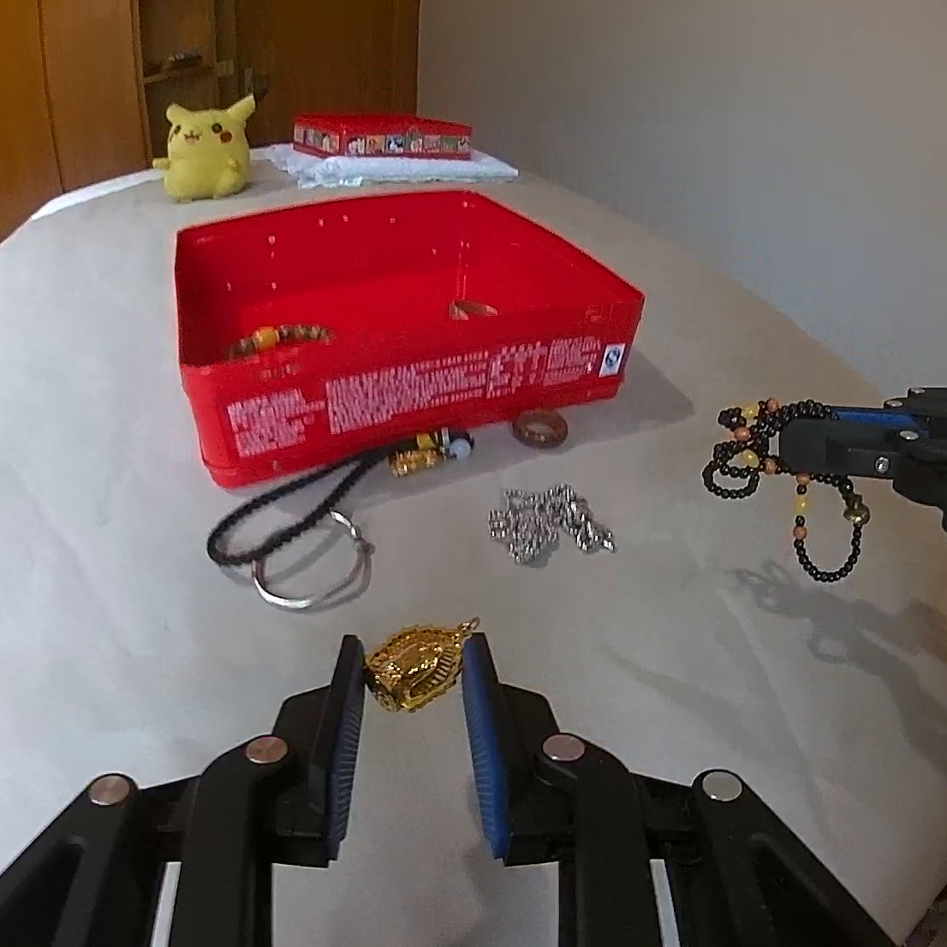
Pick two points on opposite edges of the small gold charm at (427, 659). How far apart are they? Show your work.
Actual span ≈ 1.7 cm
Opposite edges: (409, 628), (446, 690)
Span in pixels = √((446 - 409)² + (690 - 628)²) = 72 px
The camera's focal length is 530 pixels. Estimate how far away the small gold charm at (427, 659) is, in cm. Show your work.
Distance from the camera = focal length × actual span / span in pixels = 530 × 1.7 / 72 = 12.5 cm
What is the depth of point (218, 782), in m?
0.068
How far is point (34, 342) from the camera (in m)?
0.344
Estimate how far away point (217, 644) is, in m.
0.184
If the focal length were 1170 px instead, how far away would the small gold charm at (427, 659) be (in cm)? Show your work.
Distance from the camera = focal length × actual span / span in pixels = 1170 × 1.7 / 72 = 27.6 cm
